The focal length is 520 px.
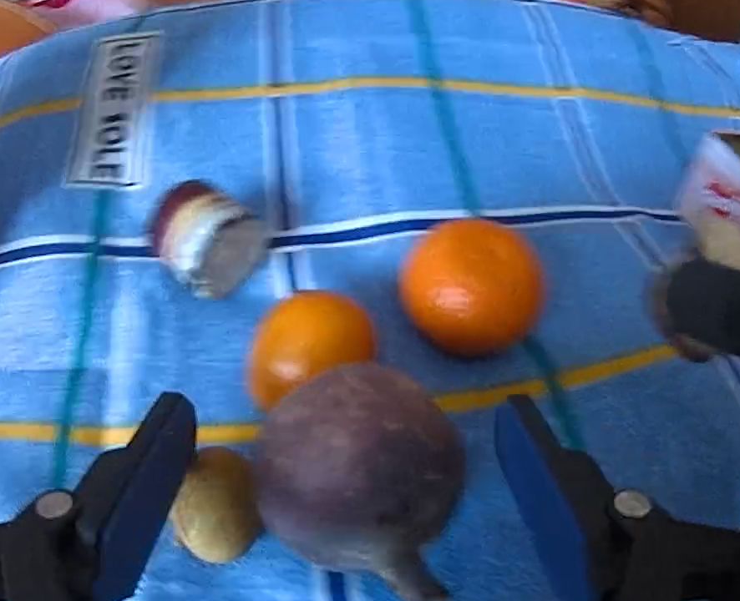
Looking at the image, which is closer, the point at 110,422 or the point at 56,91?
the point at 110,422

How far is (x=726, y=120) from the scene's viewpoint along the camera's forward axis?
10.58 inches

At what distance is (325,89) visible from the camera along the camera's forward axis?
22.3 cm

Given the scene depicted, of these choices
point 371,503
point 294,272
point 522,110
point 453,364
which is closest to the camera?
point 371,503

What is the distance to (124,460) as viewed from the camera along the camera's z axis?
0.08 m

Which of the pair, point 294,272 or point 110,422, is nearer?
point 110,422

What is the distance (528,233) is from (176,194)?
139 mm

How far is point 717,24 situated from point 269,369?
14.804 feet

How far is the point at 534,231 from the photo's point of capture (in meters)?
0.21

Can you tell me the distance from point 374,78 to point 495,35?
8.4cm

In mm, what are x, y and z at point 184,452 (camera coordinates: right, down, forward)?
(-39, 33, 101)

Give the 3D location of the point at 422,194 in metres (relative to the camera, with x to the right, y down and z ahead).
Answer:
(0.022, -0.044, 0.207)

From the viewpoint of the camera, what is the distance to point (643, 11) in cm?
236.0

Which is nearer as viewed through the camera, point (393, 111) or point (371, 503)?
point (371, 503)

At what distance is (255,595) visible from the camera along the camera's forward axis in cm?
11.0

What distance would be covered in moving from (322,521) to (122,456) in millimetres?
40

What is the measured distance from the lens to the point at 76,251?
0.17 meters

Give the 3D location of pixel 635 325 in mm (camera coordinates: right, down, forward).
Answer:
(101, 11, 175)

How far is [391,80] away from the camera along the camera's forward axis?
230mm

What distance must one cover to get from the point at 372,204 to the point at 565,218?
8.7cm

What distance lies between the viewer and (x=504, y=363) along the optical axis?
16.4 centimetres

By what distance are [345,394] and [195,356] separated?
2.92 inches

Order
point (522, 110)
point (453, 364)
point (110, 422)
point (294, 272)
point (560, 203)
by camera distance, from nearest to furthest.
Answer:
point (110, 422) < point (453, 364) < point (294, 272) < point (560, 203) < point (522, 110)
